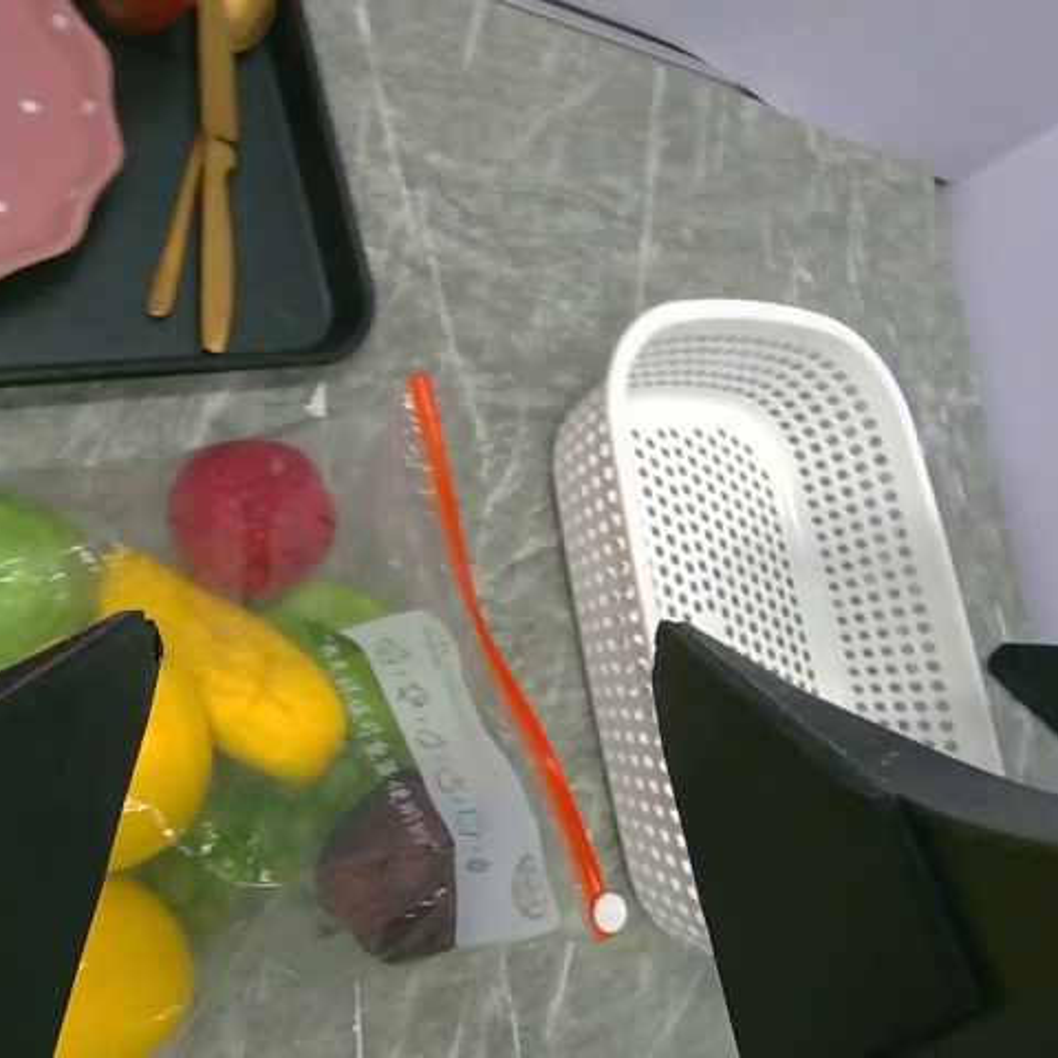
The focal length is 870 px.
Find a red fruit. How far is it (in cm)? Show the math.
Location: (252, 516)
Opposite edges: (175, 543), (327, 492)
Span in pixels = sqrt((327 - 175)^2 + (543 - 492)^2) = 160 px
Physical span: about 6.3 cm
Distance = focal length * physical span / span in pixels = 870 * 6.3 / 160 = 34.3 cm
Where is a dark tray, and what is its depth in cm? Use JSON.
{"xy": [67, 320], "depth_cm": 37.7}
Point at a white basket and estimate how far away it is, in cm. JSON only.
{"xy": [746, 497], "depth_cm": 55.2}
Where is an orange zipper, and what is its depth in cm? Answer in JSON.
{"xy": [424, 395], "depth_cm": 45.4}
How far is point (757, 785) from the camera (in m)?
0.102
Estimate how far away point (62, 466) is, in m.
0.364
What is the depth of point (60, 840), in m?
0.113
